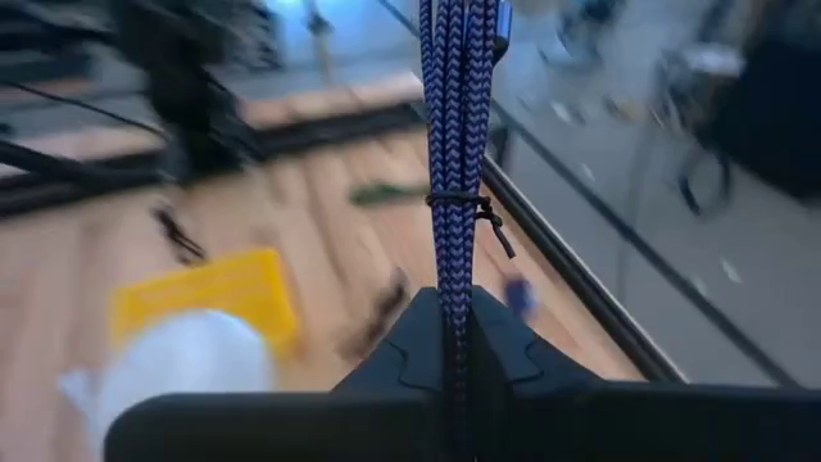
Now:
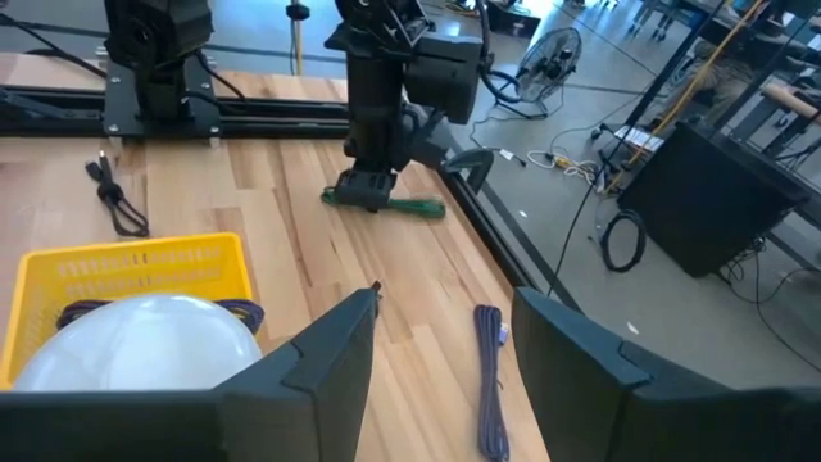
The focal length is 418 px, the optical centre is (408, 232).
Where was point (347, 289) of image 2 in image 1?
[376, 281]
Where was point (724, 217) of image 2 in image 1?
out of view
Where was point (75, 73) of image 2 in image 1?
[136, 135]
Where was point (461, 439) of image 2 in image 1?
hidden
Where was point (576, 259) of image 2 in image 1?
[655, 209]
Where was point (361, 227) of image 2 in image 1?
[388, 222]
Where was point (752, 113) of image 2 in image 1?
out of view
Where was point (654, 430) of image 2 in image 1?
on the gripper
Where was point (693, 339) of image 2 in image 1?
[812, 275]
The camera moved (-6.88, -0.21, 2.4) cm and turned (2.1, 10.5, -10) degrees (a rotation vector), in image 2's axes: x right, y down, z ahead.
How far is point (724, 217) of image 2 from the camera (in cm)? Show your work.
In image 1: out of view, so can't triangulate
Estimated depth ~ 209.3 cm
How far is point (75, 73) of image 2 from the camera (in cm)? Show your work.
In image 1: (136, 135)
Lens distortion: small
Without the rotation = (136, 135) rotated by (-2.1, -10.5, 10) degrees = (39, 79)
Shift in x = 39 - 75 = -36 px
Pixels from centre = 39 - 408 = -369 px
Depth = (focal length * move right - pixels from centre * move ahead) / shift = (418 * (-6.88) - (-369) * 2.4) / (-36) = (-2875.84 - (-885.6)) / (-36) = -1990.24 / (-36) = 55.3 cm
